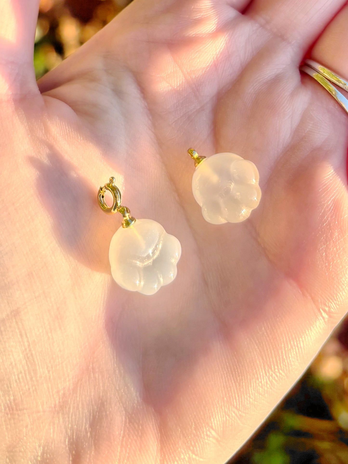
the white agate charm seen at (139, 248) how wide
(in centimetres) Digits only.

1.3

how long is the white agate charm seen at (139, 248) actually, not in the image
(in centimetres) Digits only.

2.4

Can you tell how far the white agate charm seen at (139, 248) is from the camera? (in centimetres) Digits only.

12.4

